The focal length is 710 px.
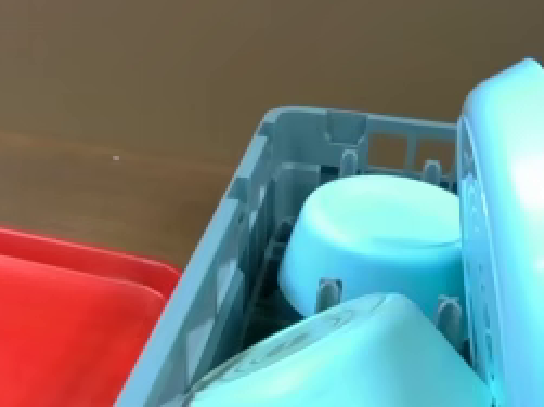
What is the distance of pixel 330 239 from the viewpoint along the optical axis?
34.8 cm

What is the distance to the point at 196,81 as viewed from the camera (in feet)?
2.06

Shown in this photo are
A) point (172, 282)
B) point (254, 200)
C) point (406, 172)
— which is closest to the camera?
point (254, 200)

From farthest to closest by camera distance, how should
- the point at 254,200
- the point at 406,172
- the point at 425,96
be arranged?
the point at 425,96, the point at 406,172, the point at 254,200

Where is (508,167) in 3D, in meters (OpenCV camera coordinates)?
(0.059, -0.009, 0.177)

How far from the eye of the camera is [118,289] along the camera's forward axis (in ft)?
1.48

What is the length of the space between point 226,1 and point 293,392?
445 millimetres

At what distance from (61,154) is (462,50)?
366 millimetres

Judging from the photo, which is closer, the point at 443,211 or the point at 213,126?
the point at 443,211

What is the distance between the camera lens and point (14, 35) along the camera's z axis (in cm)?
64.6

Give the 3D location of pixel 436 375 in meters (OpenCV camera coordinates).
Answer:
(0.054, 0.056, 0.231)

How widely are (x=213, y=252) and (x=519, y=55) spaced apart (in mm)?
363

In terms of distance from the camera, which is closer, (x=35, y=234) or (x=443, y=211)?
(x=443, y=211)

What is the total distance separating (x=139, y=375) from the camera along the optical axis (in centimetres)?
23.5

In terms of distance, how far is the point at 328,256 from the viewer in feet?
1.14

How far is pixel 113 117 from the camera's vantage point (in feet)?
2.16

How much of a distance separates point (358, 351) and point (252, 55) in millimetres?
426

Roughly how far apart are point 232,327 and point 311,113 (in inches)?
7.54

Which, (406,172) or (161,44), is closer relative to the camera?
(406,172)

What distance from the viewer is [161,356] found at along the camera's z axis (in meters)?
0.24

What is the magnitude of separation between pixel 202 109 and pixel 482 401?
448 mm

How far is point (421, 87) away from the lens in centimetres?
58.7

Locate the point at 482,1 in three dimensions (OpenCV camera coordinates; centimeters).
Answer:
(16.5, -15.9, 55.0)
